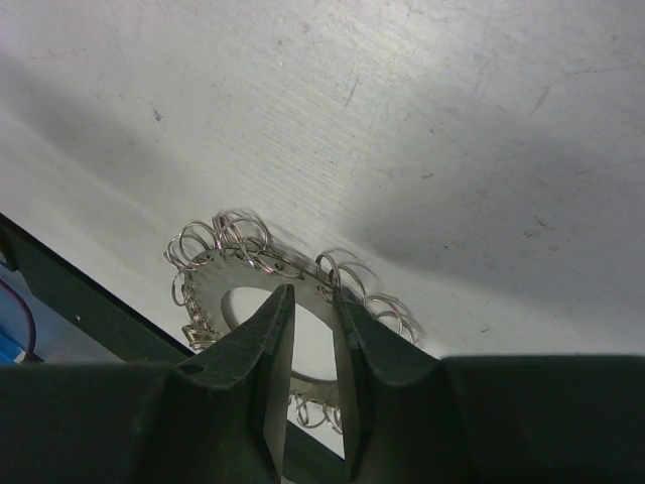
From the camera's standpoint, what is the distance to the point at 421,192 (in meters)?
0.135

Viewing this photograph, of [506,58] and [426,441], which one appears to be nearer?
[426,441]

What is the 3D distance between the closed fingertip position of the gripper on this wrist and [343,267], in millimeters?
32

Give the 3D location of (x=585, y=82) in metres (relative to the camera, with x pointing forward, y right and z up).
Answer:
(0.095, 0.064, 0.038)

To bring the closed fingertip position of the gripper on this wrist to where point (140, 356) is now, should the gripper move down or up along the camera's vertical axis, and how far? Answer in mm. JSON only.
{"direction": "down", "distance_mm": 103}

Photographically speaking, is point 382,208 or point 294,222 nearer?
point 382,208

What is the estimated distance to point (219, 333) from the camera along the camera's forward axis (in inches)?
10.78

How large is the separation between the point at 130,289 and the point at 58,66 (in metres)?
0.182

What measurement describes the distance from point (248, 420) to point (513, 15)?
0.104 metres

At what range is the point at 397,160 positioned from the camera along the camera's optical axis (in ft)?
0.434

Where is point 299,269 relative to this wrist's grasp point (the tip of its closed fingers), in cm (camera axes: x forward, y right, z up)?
(3.6, -0.7, 0.5)

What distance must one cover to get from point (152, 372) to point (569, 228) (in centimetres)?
12.4

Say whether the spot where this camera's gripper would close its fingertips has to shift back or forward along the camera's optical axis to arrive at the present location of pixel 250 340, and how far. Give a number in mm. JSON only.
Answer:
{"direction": "back", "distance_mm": 60}

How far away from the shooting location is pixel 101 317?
15.78 inches

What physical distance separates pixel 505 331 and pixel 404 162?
80 millimetres

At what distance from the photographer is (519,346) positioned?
0.156 meters

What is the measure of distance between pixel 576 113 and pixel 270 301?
98mm

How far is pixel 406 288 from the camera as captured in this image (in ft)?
0.549

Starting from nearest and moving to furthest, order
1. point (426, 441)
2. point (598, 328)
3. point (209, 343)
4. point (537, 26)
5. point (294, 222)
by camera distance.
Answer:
point (426, 441), point (537, 26), point (598, 328), point (294, 222), point (209, 343)

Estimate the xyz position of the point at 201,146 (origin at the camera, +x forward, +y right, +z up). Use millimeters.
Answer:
(174, -52, 41)

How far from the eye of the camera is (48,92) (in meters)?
0.204

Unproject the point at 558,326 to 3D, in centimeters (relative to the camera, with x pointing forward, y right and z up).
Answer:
(14.1, 8.6, -3.1)

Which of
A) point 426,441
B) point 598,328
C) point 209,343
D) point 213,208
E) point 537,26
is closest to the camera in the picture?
point 426,441

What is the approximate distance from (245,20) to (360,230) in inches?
3.32

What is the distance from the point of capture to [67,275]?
37.6cm

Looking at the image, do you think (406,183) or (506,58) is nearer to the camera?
(506,58)

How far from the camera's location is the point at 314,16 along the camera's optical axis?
116 mm
